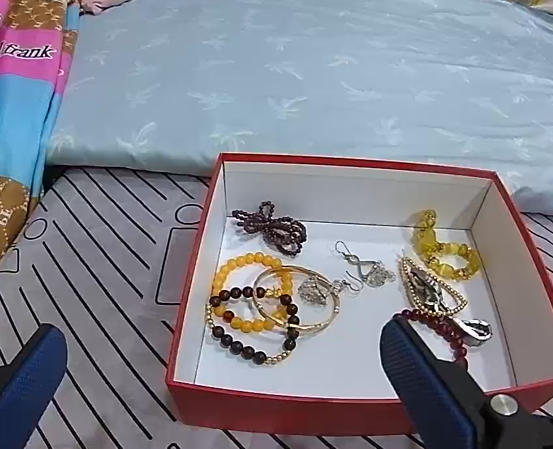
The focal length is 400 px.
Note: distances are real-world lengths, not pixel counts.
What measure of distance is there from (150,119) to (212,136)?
71 mm

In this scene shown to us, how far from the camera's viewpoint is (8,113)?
0.34m

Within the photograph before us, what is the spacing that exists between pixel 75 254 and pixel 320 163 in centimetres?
20.7

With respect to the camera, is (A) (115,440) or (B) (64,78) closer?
(A) (115,440)

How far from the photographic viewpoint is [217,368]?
239 millimetres

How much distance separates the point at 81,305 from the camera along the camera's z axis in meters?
0.26

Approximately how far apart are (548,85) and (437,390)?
0.67 metres

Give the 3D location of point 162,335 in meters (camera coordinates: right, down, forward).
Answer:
(-0.074, 0.075, 0.252)

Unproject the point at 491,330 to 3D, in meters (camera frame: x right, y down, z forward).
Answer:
(0.159, 0.077, 0.256)

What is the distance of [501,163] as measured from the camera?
350 millimetres

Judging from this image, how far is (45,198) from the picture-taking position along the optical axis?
34.3 centimetres

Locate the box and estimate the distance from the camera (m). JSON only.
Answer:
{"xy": [284, 412], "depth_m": 0.179}

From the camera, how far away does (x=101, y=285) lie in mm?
275

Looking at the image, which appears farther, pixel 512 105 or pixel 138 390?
pixel 512 105

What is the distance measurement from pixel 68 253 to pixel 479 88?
0.53 meters

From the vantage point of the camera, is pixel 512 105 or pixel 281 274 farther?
pixel 512 105

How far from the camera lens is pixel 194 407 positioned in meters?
0.18

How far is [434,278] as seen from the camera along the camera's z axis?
11.52 inches
